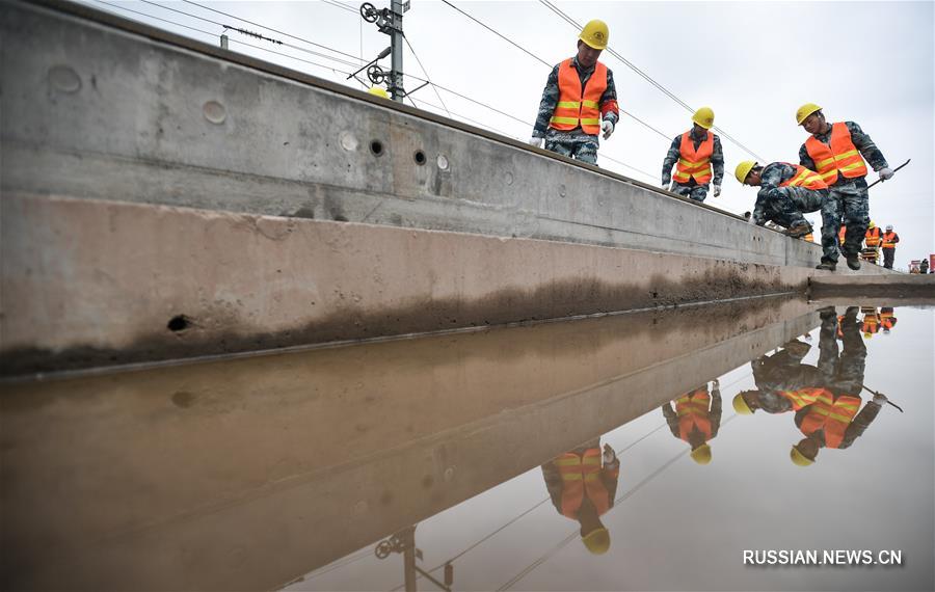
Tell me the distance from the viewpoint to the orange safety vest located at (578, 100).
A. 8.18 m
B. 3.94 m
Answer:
B
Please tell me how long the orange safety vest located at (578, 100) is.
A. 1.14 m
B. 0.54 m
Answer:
B
